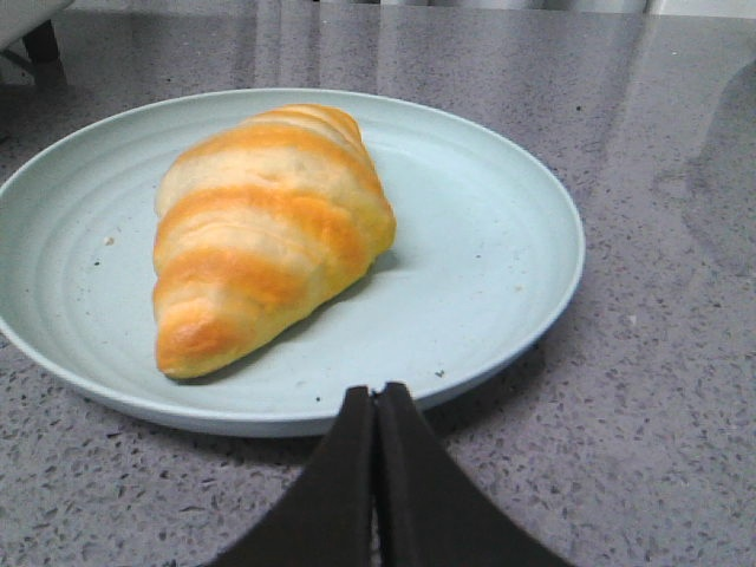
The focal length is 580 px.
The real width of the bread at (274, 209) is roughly 3 inches.
